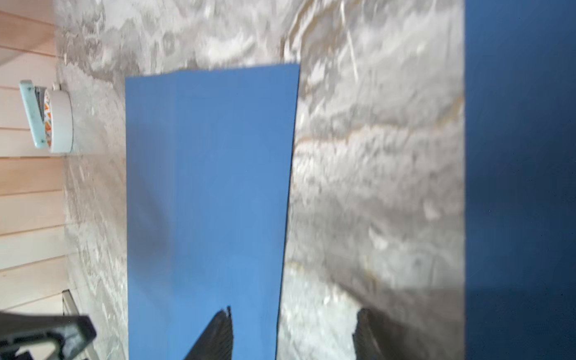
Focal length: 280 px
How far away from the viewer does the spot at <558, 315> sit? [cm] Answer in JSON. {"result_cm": 6.2}
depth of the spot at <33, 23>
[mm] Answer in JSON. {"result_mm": 512}
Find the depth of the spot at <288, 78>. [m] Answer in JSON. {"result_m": 0.113}
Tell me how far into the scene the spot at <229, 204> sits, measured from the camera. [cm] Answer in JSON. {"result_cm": 15.0}
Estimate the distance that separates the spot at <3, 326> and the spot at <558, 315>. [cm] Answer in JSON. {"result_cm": 23.1}
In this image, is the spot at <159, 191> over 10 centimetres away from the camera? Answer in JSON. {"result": true}
